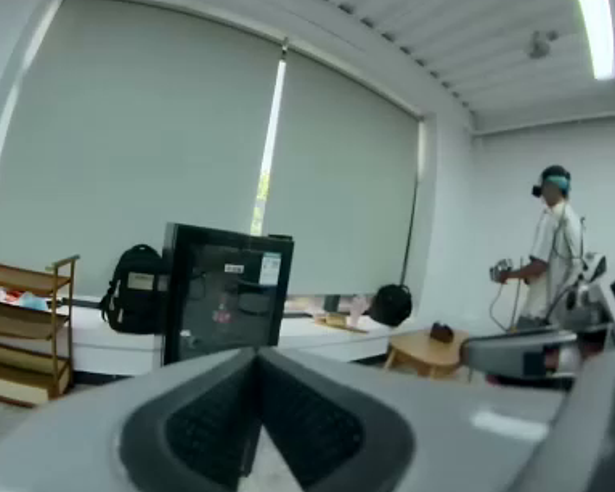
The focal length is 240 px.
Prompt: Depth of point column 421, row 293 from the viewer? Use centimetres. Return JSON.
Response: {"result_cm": 244}

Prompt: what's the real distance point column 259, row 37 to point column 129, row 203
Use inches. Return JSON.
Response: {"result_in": 60}

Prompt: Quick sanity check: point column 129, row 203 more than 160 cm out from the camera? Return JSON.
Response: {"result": false}

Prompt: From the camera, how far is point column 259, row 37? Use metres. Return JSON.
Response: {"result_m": 1.43}

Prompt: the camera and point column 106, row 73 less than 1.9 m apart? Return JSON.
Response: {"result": true}

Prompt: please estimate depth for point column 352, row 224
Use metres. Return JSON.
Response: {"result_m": 2.07}

